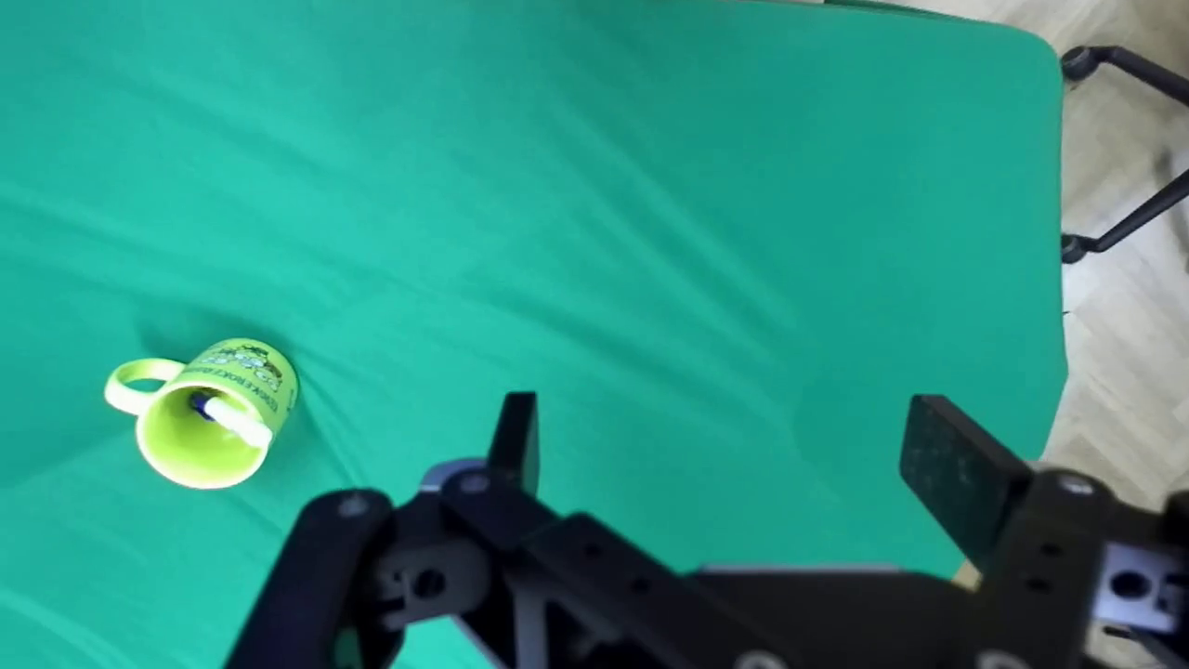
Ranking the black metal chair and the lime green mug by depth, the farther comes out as the black metal chair.
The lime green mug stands 9.5 centimetres high.
